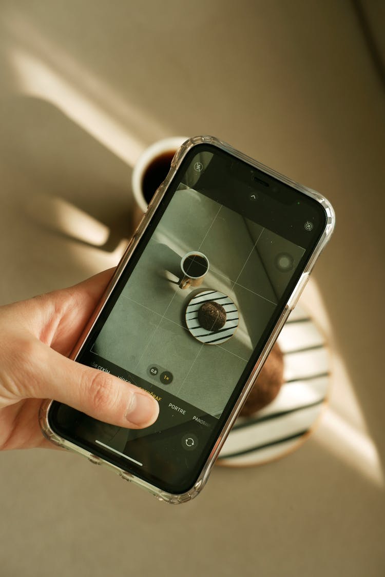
range the smartphone seen at (195, 312) to the clear phone case seen at (264, 352):
3.4 centimeters
the clear phone case seen at (264, 352) estimated length:
14.6 centimeters
the clear phone case seen at (264, 352) depth from viewpoint:
32.7 centimeters
breadth of the clear phone case seen at (264, 352):
7.3 centimeters
the smartphone seen at (195, 312) width:
7.2 centimeters
length of the smartphone seen at (195, 312):
14.5 centimeters
